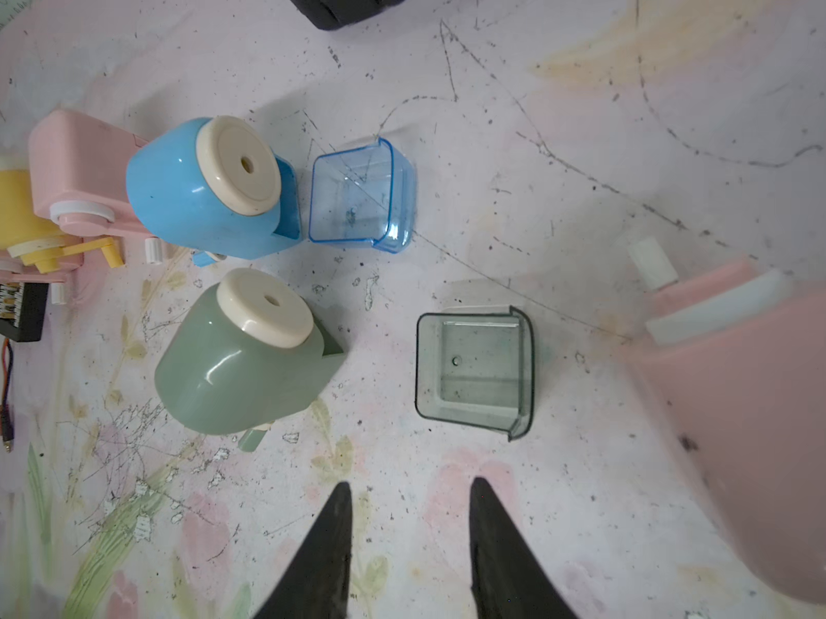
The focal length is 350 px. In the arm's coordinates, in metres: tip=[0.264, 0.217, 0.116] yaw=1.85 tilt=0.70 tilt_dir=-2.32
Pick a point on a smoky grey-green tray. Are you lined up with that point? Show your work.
Smoky grey-green tray: pixel (473, 370)
Spot straight below the gripper: (485, 426)
Offset right in the image ~ -0.006 m
Offset up in the image ~ 0.028 m
Image right, in the arm's axes = (cos(yaw), sin(yaw)) = (cos(1.85), sin(1.85)) = (-0.276, 0.961)
Image up, in the arm's axes = (-sin(yaw), cos(yaw)) = (-0.961, -0.276)
Move = offset right * image right + offset up * image up = -0.006 * (-0.276, 0.961) + 0.028 * (-0.961, -0.276) = (-0.025, -0.013) m
Goal = tip + move = (0.264, 0.217) + (-0.025, -0.013) = (0.239, 0.204) m
Length of the move = sqrt((-0.025)**2 + (-0.013)**2) = 0.028 m
Lined up (within 0.02 m)? 0.028 >= 0.02, so no
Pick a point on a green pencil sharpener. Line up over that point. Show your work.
Green pencil sharpener: pixel (238, 358)
Spot straight below the gripper: (485, 426)
Offset right in the image ~ -0.094 m
Offset up in the image ~ 0.034 m
Image right, in the arm's axes = (cos(yaw), sin(yaw)) = (cos(1.85), sin(1.85)) = (-0.276, 0.961)
Image up, in the arm's axes = (-sin(yaw), cos(yaw)) = (-0.961, -0.276)
Move = offset right * image right + offset up * image up = -0.094 * (-0.276, 0.961) + 0.034 * (-0.961, -0.276) = (-0.007, -0.100) m
Goal = tip + move = (0.264, 0.217) + (-0.007, -0.100) = (0.257, 0.117) m
Length of the move = sqrt((-0.007)**2 + (-0.100)**2) = 0.100 m
Lined up before moving (within 0.02 m)? 0.100 >= 0.02, so no
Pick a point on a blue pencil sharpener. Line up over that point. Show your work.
Blue pencil sharpener: pixel (206, 194)
Spot straight below the gripper: (485, 426)
Offset right in the image ~ -0.122 m
Offset up in the image ~ 0.111 m
Image right, in the arm's axes = (cos(yaw), sin(yaw)) = (cos(1.85), sin(1.85)) = (-0.276, 0.961)
Image up, in the arm's axes = (-sin(yaw), cos(yaw)) = (-0.961, -0.276)
Move = offset right * image right + offset up * image up = -0.122 * (-0.276, 0.961) + 0.111 * (-0.961, -0.276) = (-0.073, -0.148) m
Goal = tip + move = (0.264, 0.217) + (-0.073, -0.148) = (0.191, 0.069) m
Length of the move = sqrt((-0.073)**2 + (-0.148)**2) = 0.165 m
Lined up before moving (within 0.02 m)? 0.165 >= 0.02, so no
